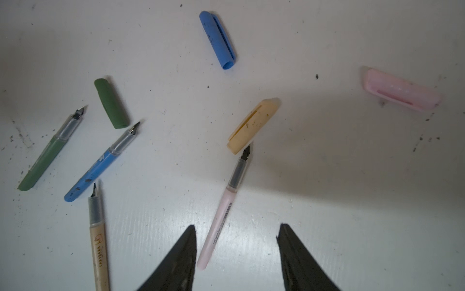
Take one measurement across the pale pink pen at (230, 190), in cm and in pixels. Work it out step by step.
True size ≈ 13.0 cm
Edge pixels: (199, 268), (250, 144)
Apparent size = sqrt((250 - 199)^2 + (268 - 144)^2) = 134 px
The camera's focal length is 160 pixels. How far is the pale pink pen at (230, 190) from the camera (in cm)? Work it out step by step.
Distance = focal length * true size / apparent size = 160 * 13.0 / 134 = 15.5 cm
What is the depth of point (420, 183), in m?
0.139
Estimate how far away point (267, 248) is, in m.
0.157
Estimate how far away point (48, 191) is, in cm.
19.8
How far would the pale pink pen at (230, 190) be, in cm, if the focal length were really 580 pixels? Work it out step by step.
Distance = focal length * true size / apparent size = 580 * 13.0 / 134 = 56.3 cm
